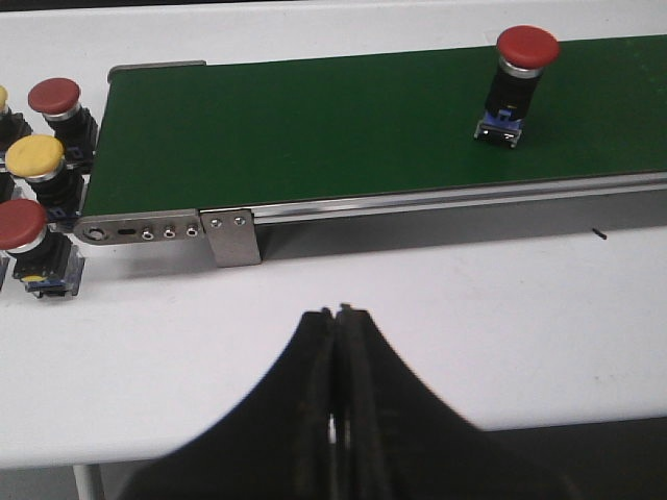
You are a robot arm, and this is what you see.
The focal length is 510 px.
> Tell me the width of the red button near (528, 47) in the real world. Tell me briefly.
About 0.037 m across.
